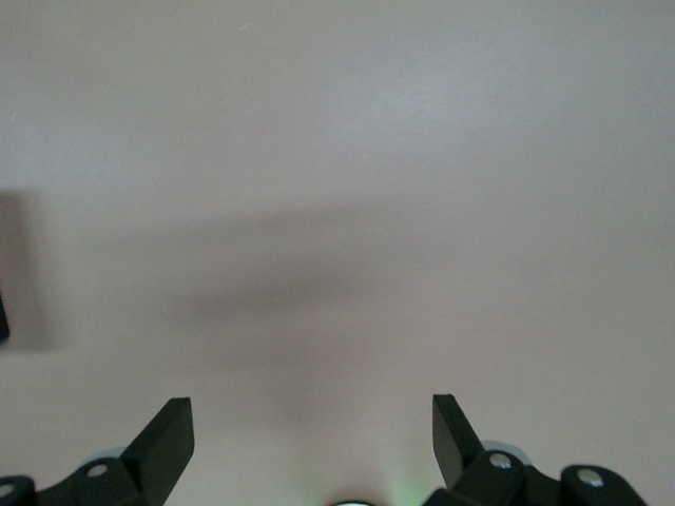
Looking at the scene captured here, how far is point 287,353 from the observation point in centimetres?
61.9

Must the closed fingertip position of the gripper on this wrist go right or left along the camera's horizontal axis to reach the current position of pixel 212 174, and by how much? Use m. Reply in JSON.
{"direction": "left", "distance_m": 0.164}

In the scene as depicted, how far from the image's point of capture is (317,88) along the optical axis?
0.521m

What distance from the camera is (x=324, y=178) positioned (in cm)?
55.0

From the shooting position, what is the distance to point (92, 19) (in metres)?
0.514

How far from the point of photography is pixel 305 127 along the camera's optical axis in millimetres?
534

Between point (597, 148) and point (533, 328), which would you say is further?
point (533, 328)

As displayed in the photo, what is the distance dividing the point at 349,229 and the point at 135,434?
49.9cm

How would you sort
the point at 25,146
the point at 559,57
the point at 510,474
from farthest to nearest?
the point at 25,146 > the point at 559,57 > the point at 510,474

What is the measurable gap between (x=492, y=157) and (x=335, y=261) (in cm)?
25.1

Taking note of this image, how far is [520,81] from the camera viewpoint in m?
0.507

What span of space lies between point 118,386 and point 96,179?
0.328 meters

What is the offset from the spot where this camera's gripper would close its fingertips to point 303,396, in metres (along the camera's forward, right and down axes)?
(0.473, -0.047, 0.163)

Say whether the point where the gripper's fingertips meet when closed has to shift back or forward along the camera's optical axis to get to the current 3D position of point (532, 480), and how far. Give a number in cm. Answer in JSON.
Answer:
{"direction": "back", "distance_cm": 6.3}

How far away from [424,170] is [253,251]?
0.261 m

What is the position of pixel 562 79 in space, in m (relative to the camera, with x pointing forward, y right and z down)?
(0.503, 0.277, -0.218)

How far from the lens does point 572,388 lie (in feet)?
1.992

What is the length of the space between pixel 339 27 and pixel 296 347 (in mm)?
441

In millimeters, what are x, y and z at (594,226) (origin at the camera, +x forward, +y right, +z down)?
(545, 342, -38)

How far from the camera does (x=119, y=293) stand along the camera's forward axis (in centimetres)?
61.1

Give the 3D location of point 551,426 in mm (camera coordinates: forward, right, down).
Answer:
(625, 326, 266)

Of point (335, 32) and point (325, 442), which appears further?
point (325, 442)

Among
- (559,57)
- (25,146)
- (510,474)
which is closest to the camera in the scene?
(510,474)

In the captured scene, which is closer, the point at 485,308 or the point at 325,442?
the point at 485,308

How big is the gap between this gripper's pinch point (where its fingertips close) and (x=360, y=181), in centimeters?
41.7

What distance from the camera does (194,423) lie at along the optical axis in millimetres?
661

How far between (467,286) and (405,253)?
10.1cm
